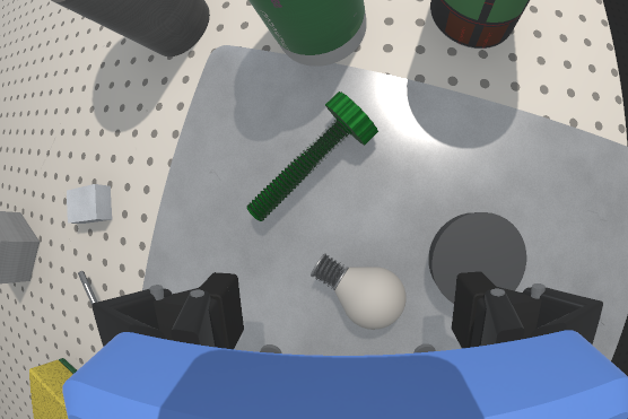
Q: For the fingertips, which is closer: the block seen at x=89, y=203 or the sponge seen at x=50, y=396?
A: The block
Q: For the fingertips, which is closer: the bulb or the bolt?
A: The bulb
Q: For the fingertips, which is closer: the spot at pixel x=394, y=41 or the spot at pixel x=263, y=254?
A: The spot at pixel x=263, y=254
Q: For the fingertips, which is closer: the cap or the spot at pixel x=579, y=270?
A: The cap
